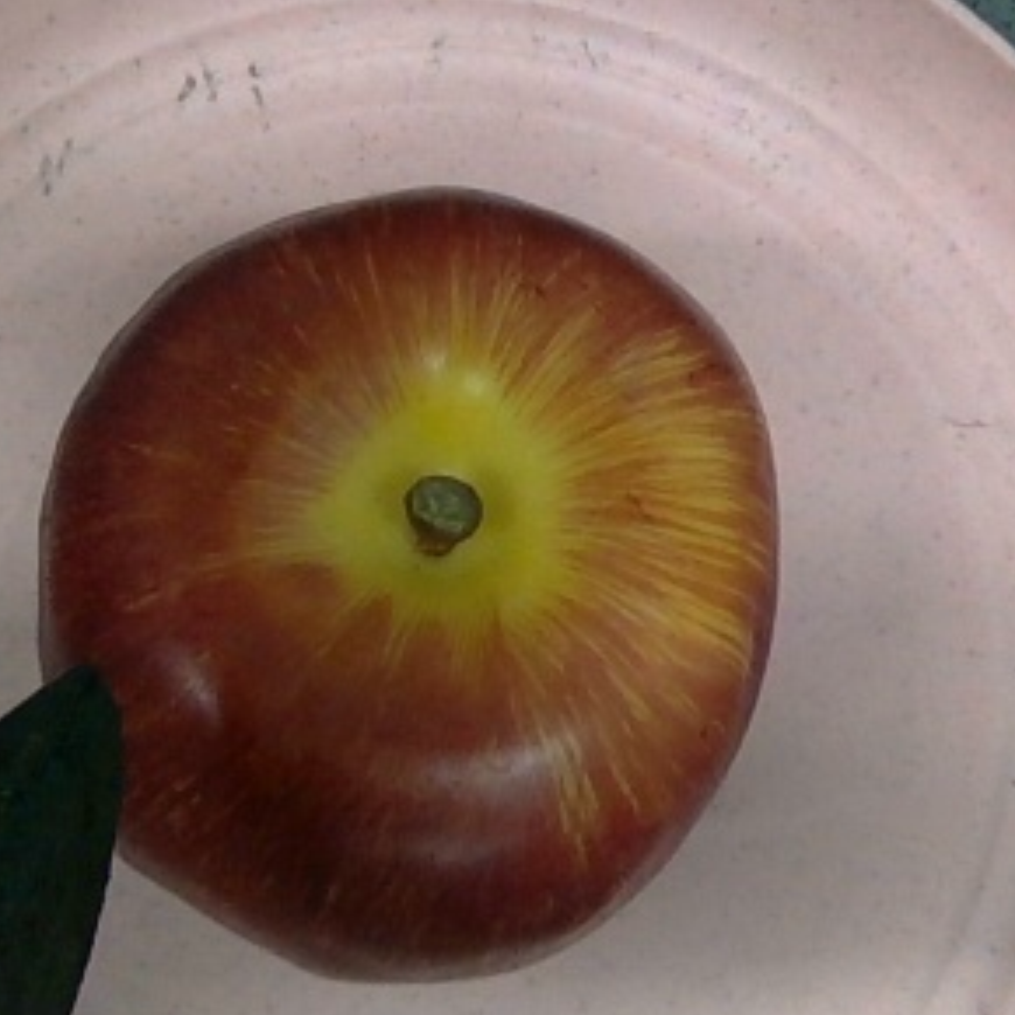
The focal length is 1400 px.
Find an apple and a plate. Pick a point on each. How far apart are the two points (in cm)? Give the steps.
Apple: pixel (407, 530), depth ≈ 12.2 cm
Plate: pixel (936, 1009), depth ≈ 19.2 cm
Offset in the image plane ≈ 9.6 cm
Depth offset = 19.2 - 12.2 = 7.0 cm
Distance = √(offset in the image plane² + depth offset²) = √(9.6² + 7.0²) = 11.9 cm
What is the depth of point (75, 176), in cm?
19.1
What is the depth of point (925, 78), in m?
0.205
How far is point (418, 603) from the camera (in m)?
0.120
